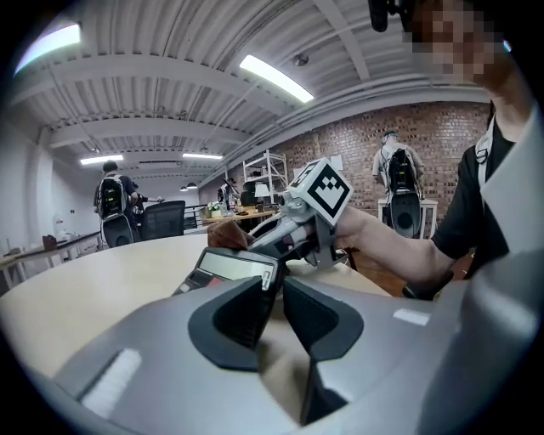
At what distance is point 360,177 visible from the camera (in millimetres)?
1950

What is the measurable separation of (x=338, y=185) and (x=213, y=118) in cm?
370.5

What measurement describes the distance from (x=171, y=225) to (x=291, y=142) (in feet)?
10.026

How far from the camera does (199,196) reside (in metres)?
4.829

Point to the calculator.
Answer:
(227, 267)

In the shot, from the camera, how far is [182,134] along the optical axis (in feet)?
7.834

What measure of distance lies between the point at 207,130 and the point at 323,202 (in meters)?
3.797

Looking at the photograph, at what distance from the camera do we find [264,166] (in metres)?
3.064

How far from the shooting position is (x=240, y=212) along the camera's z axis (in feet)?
4.612

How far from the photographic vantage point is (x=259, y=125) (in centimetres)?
315.7

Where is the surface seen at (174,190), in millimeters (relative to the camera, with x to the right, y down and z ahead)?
(-3887, -958, 4419)

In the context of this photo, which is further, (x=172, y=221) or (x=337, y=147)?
(x=337, y=147)

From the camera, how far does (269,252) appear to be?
158mm

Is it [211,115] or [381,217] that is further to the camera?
[211,115]

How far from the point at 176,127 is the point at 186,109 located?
1.721 ft

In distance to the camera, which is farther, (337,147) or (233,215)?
(337,147)

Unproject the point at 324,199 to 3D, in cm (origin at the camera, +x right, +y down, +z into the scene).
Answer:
(6.8, -1.9, 15.5)

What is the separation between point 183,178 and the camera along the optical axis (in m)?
4.424
